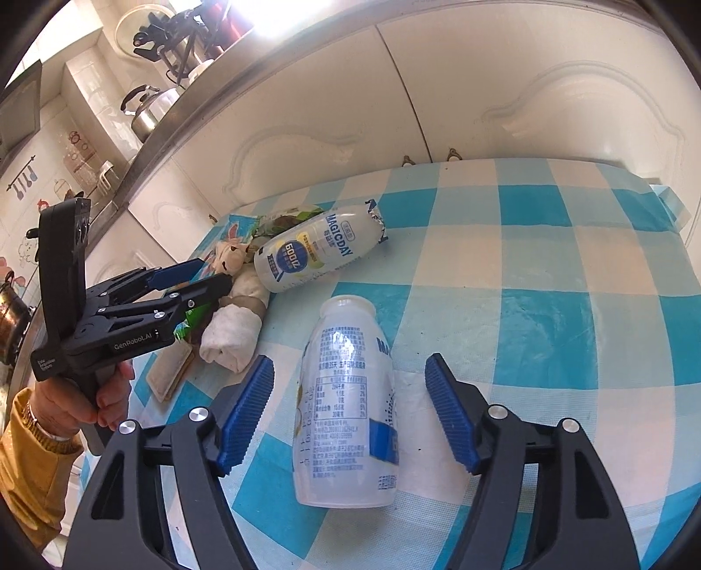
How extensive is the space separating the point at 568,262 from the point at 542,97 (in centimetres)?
17.0

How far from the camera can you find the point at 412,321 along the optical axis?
0.149m

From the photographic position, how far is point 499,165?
21.0 centimetres

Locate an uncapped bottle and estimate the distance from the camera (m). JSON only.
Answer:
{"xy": [345, 412], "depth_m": 0.089}

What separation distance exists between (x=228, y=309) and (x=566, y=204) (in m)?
0.263

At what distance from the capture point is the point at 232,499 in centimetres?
11.2

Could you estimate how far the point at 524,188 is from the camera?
17.9 cm

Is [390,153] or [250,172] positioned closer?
[390,153]

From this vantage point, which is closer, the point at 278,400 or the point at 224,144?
the point at 278,400

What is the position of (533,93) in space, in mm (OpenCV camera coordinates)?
(167, -181, 154)

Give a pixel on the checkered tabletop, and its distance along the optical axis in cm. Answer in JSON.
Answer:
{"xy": [547, 285], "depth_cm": 12.3}

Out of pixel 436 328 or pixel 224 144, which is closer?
pixel 436 328

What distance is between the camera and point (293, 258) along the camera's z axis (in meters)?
0.178

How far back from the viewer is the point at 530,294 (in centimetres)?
12.6

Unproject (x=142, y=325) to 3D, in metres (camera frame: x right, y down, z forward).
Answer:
(-0.120, 0.020, 0.119)

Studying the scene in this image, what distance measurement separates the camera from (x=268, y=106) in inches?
10.18

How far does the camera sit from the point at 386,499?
0.245ft

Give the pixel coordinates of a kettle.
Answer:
(146, 109)

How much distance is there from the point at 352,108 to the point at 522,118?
0.579ft

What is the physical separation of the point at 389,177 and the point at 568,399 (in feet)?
0.838
